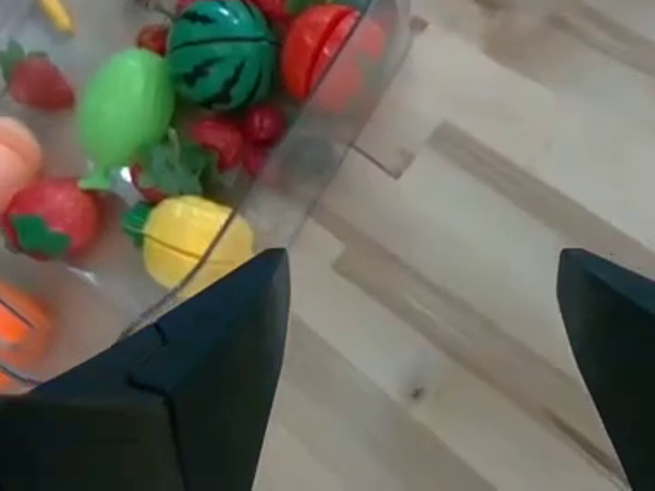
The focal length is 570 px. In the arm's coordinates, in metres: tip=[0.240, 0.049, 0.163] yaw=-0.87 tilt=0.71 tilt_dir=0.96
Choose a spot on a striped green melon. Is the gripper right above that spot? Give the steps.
Striped green melon: at (222, 51)
Spot straight below the gripper: (485, 329)
Gap right in the picture: about -0.121 m
Gap up in the picture: about 0.132 m
Picture right, in the arm's axes = (cos(yaw), sin(yaw)) = (cos(-0.87), sin(-0.87)) = (0.645, -0.764)
Picture up, in the arm's axes = (-sin(yaw), cos(yaw)) = (0.764, 0.645)
Move = gap right * picture right + gap up * picture up = -0.121 * (0.645, -0.764) + 0.132 * (0.764, 0.645) = (0.023, 0.178) m
New position = tip + move = (0.240, 0.049) + (0.023, 0.178) = (0.263, 0.227) m
Distance to move = sqrt(0.023^2 + 0.178^2) = 0.179 m
Lined up (within 0.02 m)? 0.179 >= 0.02, so no
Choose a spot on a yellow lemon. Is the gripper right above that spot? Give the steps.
Yellow lemon: at (191, 238)
Spot straight below the gripper: (485, 329)
Gap right in the picture: about -0.130 m
Gap up in the picture: about 0.038 m
Picture right, in the arm's axes = (cos(yaw), sin(yaw)) = (cos(-0.87), sin(-0.87)) = (0.645, -0.764)
Picture up, in the arm's axes = (-sin(yaw), cos(yaw)) = (0.764, 0.645)
Move = gap right * picture right + gap up * picture up = -0.130 * (0.645, -0.764) + 0.038 * (0.764, 0.645) = (-0.055, 0.124) m
New position = tip + move = (0.240, 0.049) + (-0.055, 0.124) = (0.185, 0.173) m
Distance to move = sqrt((-0.055)^2 + 0.124^2) = 0.136 m
Lined up (within 0.02 m)? 0.136 >= 0.02, so no
